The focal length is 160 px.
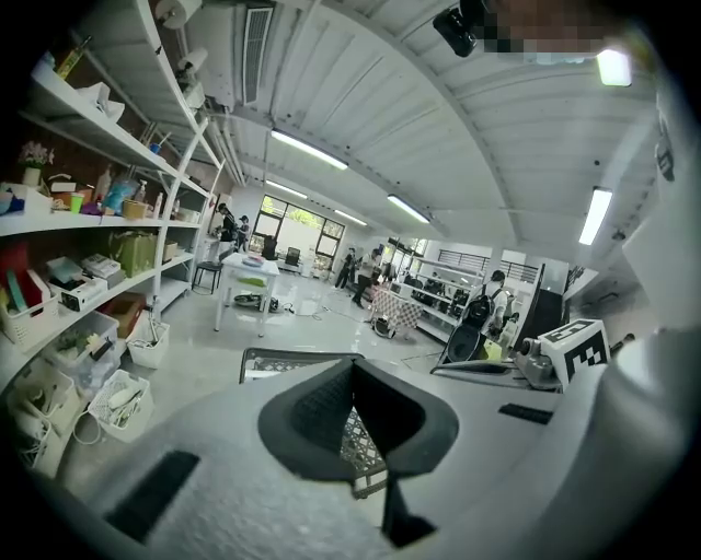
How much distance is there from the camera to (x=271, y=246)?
4.89m

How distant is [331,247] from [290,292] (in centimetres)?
206.1

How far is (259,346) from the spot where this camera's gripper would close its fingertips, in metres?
1.89

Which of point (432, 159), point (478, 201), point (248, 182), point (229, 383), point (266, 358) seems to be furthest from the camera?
point (248, 182)

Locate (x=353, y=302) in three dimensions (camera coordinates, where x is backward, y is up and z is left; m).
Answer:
(-4.658, -0.645, -0.046)

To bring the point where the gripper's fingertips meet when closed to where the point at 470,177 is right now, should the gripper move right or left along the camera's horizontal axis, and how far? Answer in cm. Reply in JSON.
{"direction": "right", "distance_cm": 172.7}

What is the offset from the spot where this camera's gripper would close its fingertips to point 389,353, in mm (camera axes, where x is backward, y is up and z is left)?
(-2269, -1086, -571)

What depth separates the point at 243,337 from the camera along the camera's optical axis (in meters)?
1.59

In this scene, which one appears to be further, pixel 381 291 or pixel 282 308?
pixel 381 291

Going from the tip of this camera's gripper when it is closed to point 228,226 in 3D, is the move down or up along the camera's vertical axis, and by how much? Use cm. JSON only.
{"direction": "up", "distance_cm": 122.2}

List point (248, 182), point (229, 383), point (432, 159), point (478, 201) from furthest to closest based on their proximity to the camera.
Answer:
point (248, 182), point (478, 201), point (432, 159), point (229, 383)

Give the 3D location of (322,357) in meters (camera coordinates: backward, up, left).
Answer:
(-0.769, -0.384, 0.144)

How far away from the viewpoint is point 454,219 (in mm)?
3315

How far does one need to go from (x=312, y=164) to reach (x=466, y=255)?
508.3 centimetres

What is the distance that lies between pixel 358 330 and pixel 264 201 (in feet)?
15.28

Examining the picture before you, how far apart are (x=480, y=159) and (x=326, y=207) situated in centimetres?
414.4

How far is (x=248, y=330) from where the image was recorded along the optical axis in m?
1.73

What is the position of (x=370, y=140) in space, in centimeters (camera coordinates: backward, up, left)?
(-195.1, 200.3, -27.4)

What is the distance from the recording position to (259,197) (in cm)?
446.8

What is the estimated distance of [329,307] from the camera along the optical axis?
140.73 inches

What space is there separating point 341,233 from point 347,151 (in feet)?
9.12

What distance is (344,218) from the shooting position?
4.96 meters

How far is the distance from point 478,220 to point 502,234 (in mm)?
747

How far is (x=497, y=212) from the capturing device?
225.3cm

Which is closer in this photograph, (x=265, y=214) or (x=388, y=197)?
(x=388, y=197)

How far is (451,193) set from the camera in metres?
2.46

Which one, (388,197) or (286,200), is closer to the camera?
(388,197)
